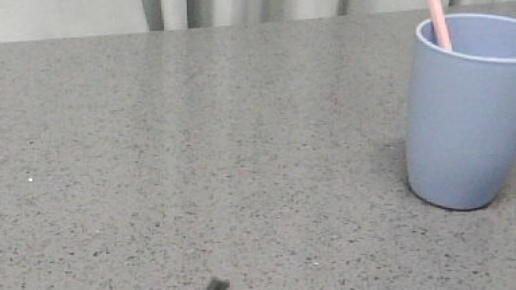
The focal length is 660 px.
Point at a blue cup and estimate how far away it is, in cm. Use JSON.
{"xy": [476, 93], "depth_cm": 35.9}
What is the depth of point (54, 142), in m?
0.495
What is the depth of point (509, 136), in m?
0.376
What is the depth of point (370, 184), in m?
0.442
